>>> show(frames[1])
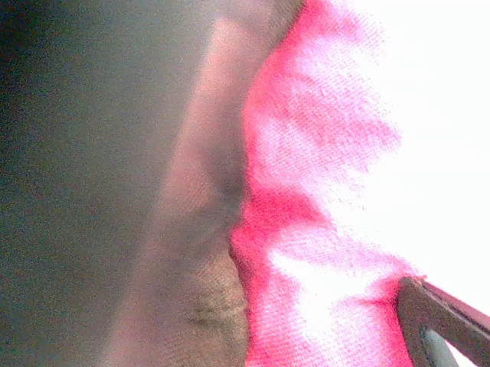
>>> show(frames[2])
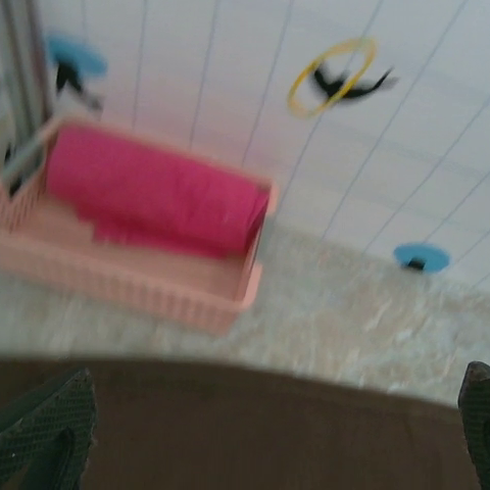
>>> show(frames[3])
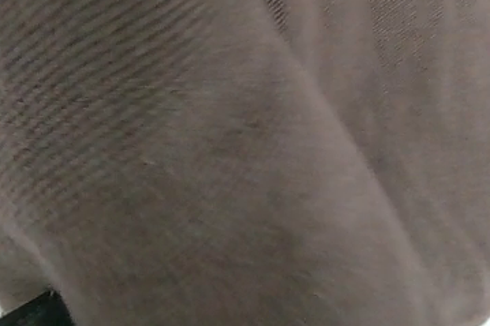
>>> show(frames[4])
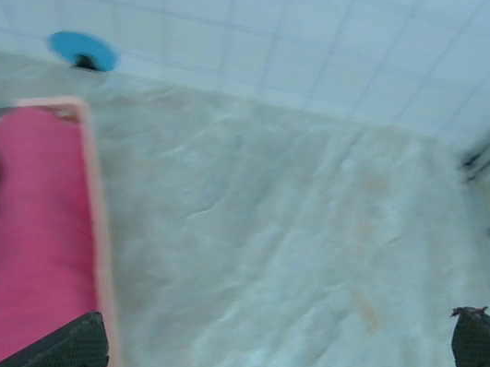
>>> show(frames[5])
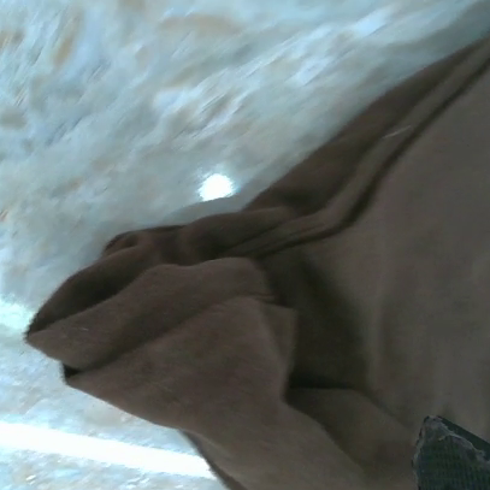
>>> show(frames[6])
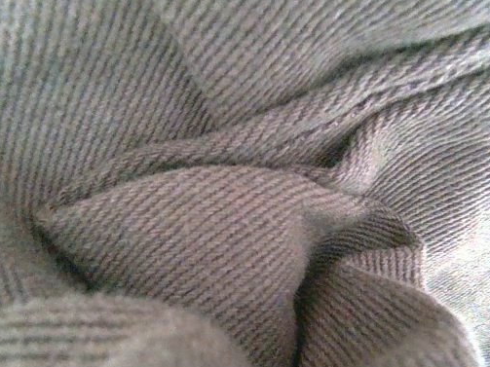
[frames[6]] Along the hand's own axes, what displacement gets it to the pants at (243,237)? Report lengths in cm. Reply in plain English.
Relative to the jaws and in their own frame, the pants at (243,237) is 0.5 centimetres to the left, 4.0 centimetres up and 0.9 centimetres back.
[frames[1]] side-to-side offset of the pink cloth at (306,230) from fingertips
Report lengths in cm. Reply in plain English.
Lining my fingers up with the pink cloth at (306,230) takes a sideways move of 1.8 centimetres to the right.
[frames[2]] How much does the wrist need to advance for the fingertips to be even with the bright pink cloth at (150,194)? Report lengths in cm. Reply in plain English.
For the fingertips to be even with the bright pink cloth at (150,194), the arm must advance 37.8 centimetres.
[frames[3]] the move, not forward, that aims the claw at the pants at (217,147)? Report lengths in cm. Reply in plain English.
For the TCP to aim directly at the pants at (217,147), the required in-plane correction is 1.6 centimetres to the left and 3.7 centimetres up.
